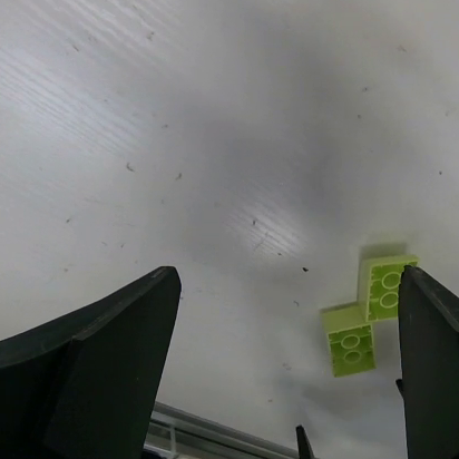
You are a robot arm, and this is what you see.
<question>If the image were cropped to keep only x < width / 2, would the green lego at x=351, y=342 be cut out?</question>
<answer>yes</answer>
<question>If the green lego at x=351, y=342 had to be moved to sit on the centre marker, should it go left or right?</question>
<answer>left</answer>
